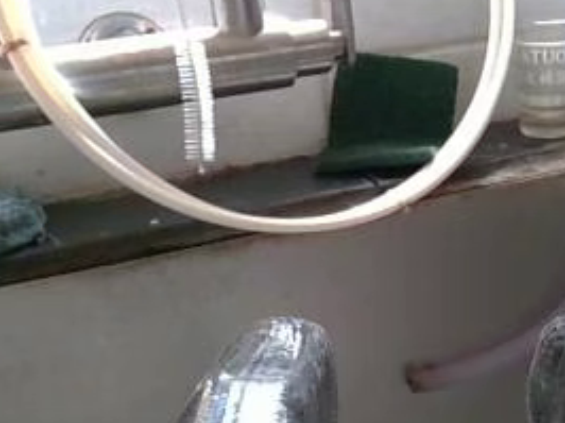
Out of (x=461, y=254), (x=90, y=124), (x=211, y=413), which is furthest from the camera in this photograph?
(x=461, y=254)

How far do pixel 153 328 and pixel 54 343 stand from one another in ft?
0.140

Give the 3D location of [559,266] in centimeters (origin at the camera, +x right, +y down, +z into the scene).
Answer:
(14.5, 2.9, 43.2)

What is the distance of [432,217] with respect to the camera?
0.406 m

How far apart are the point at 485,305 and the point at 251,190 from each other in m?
0.133

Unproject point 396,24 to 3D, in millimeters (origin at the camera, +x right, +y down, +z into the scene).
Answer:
(57, -93, 430)

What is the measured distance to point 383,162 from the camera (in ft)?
1.356

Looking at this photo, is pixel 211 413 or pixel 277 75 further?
pixel 277 75

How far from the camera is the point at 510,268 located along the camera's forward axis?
0.425 meters

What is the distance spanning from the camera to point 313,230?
1.219 feet

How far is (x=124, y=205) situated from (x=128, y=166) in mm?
50

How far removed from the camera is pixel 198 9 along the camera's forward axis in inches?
15.60

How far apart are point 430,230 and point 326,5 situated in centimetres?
11.5

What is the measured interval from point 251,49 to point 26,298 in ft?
0.467

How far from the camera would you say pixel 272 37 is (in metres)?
0.380

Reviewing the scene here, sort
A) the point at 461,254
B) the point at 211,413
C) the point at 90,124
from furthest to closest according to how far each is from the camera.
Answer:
the point at 461,254 → the point at 90,124 → the point at 211,413

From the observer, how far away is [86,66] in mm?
361

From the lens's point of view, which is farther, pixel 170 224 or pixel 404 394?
pixel 404 394

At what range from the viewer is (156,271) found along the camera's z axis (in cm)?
38.1

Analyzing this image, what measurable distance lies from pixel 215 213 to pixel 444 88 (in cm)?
14.7

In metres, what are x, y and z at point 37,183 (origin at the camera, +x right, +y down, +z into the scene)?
(-0.110, -0.012, 0.403)

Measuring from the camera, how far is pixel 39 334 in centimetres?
37.7
